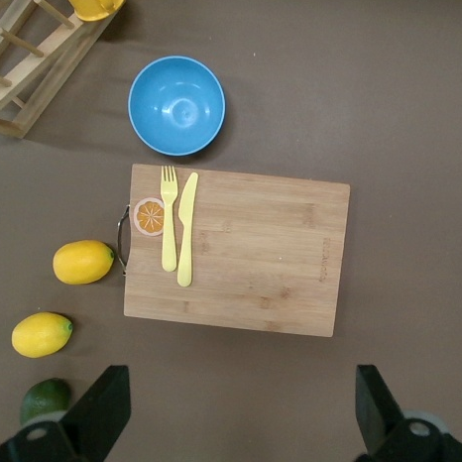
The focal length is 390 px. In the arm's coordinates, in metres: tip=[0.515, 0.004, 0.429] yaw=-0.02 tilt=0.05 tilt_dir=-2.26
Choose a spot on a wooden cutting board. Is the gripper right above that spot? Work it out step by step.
Wooden cutting board: pixel (268, 234)
Spot straight below the gripper: (270, 233)
Error right in the image ~ -0.003 m
Error up in the image ~ 0.000 m
Image right, in the arm's axes = (cos(yaw), sin(yaw)) = (cos(-0.02), sin(-0.02)) = (1.000, -0.020)
Image up, in the arm's axes = (-sin(yaw), cos(yaw)) = (0.020, 1.000)
Move = error right * image right + error up * image up = -0.003 * (1.000, -0.020) + 0.000 * (0.020, 1.000) = (-0.003, 0.000) m
Target = tip + move = (0.515, 0.004) + (-0.003, 0.000) = (0.512, 0.004) m
Distance to move = sqrt((-0.003)**2 + 0.000**2) = 0.003 m
Lined up (within 0.02 m)? 0.003 < 0.02, so yes
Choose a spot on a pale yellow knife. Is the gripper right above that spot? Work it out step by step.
Pale yellow knife: pixel (186, 208)
Spot straight below the gripper: (270, 233)
Error right in the image ~ -0.124 m
Error up in the image ~ 0.042 m
Image right, in the arm's axes = (cos(yaw), sin(yaw)) = (cos(-0.02), sin(-0.02)) = (1.000, -0.020)
Image up, in the arm's axes = (-sin(yaw), cos(yaw)) = (0.020, 1.000)
Move = error right * image right + error up * image up = -0.124 * (1.000, -0.020) + 0.042 * (0.020, 1.000) = (-0.123, 0.044) m
Target = tip + move = (0.515, 0.004) + (-0.123, 0.044) = (0.392, 0.048) m
Distance to move = sqrt((-0.123)**2 + 0.044**2) = 0.131 m
Lined up (within 0.02 m)? 0.131 >= 0.02, so no
